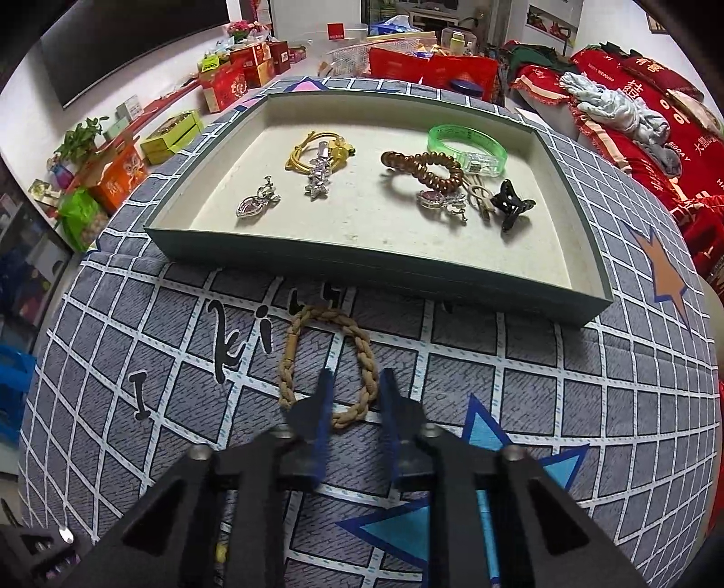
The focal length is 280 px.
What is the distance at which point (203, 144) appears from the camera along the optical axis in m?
0.240

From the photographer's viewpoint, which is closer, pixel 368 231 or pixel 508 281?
pixel 508 281

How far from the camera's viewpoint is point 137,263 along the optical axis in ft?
0.534

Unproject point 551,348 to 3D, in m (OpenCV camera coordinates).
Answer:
(0.114, 0.023, 0.131)

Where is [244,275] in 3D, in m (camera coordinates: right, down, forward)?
(-0.065, -0.020, 0.154)

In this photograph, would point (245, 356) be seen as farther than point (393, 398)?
Yes

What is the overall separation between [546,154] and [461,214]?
0.131 m

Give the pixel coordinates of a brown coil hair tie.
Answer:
(421, 170)

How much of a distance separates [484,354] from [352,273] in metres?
0.080

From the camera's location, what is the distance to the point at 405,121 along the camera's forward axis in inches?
8.93

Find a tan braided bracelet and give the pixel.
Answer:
(290, 362)

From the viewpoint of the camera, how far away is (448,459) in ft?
0.215

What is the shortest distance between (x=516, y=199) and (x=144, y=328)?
0.863 ft

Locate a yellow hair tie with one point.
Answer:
[317, 145]

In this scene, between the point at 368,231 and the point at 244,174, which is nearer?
the point at 368,231

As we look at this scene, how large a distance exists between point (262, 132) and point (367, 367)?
0.260m

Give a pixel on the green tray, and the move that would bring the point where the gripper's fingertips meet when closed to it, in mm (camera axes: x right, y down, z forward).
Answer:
(376,267), offset (9, -56, -1)

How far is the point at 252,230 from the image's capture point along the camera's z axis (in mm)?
170

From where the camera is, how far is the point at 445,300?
0.472 ft

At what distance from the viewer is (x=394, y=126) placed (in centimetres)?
23.1

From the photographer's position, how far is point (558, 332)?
5.38 inches

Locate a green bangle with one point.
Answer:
(466, 143)
